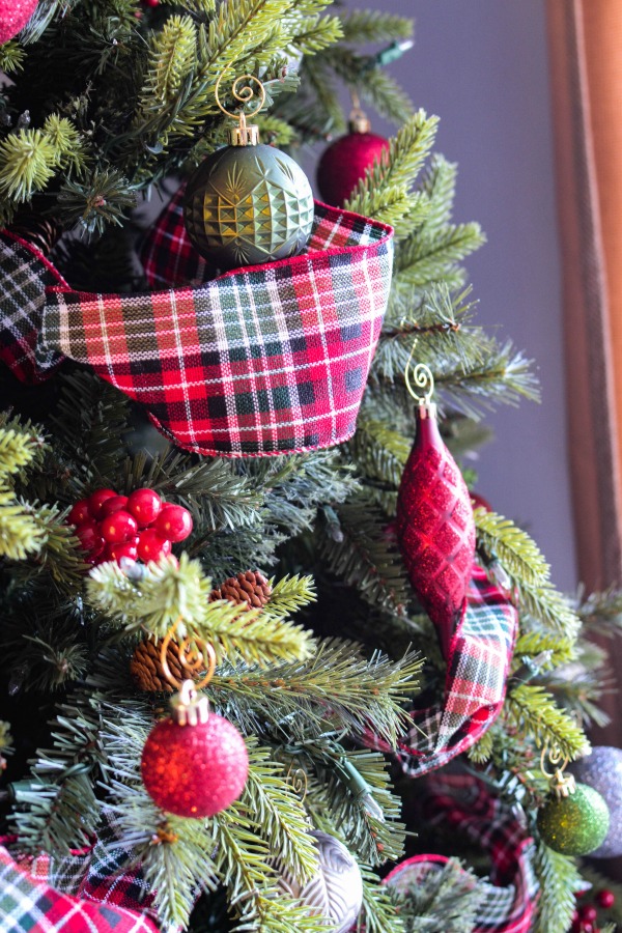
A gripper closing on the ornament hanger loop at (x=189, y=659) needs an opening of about 27 mm.
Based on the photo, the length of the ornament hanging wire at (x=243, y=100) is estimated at 38 mm.
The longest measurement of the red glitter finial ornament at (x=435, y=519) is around 146 mm.
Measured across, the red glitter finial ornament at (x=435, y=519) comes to 37 mm.
